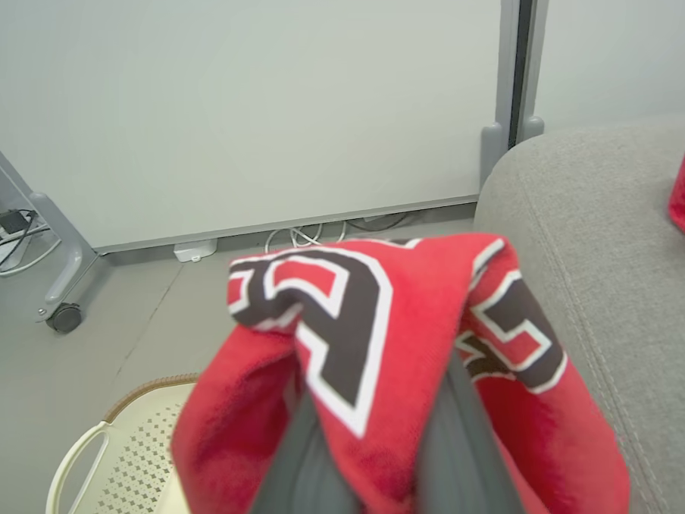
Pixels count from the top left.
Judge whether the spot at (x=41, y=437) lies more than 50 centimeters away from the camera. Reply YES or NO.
YES
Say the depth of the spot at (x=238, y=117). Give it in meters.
Around 0.705 meters
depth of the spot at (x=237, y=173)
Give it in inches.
Around 31.1 inches
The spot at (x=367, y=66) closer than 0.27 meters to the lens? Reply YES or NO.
NO
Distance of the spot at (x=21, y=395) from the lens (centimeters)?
Around 77.1 centimeters
